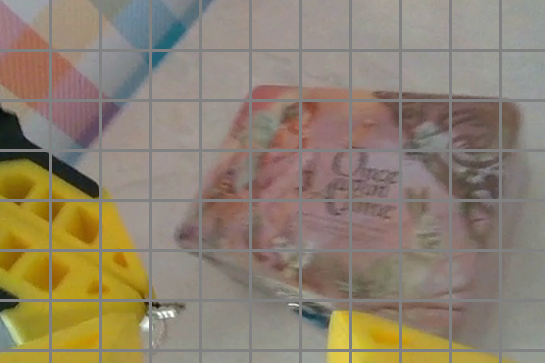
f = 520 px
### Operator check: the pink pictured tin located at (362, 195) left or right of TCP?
right

